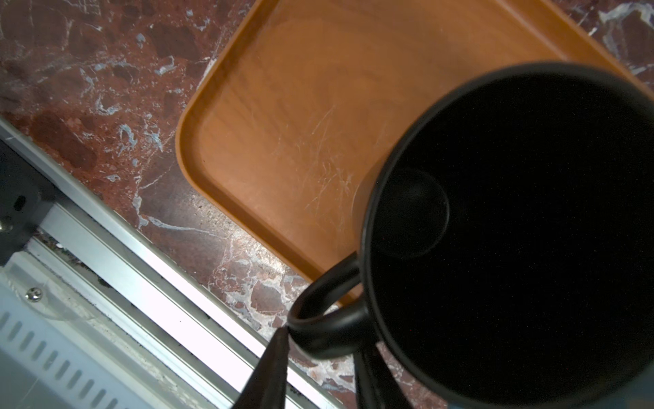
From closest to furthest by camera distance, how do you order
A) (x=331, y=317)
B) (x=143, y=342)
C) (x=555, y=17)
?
1. (x=331, y=317)
2. (x=555, y=17)
3. (x=143, y=342)

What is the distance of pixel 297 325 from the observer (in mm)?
86

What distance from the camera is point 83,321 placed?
0.555 feet

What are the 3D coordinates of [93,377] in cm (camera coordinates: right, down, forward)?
(-16.8, 12.0, 17.2)

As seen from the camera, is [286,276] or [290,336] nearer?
[290,336]

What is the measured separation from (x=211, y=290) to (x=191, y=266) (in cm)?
2.2

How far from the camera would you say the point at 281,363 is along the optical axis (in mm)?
74

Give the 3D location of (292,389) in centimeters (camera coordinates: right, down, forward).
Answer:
(-2.0, 12.9, 17.4)

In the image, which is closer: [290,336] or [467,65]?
[290,336]

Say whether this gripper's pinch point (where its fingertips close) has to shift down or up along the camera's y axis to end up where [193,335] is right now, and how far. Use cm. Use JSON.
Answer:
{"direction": "down", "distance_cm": 4.0}

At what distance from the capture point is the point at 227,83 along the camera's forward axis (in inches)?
6.16

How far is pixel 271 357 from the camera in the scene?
0.075m

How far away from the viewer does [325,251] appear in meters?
0.163

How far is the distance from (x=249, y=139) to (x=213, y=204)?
0.048 m

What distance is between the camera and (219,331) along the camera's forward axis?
0.565 feet

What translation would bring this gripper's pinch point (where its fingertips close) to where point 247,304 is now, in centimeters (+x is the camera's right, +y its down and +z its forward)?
(-5.1, 1.8, 7.6)

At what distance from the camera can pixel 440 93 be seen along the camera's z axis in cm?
15.6

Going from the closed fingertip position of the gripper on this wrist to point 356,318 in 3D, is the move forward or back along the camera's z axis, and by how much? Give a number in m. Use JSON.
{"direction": "back", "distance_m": 0.022}

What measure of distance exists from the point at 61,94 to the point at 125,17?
69 mm

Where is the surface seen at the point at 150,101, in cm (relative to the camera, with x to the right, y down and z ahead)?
(-11.8, -6.9, 16.3)

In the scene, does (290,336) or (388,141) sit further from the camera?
(388,141)

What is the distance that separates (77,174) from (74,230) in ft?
0.126

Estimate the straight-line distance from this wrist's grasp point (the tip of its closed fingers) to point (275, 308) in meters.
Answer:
0.084

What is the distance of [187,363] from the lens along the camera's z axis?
174 millimetres

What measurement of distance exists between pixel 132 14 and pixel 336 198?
0.185m

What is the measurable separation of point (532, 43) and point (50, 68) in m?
0.332

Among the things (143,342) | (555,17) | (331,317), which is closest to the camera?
(331,317)
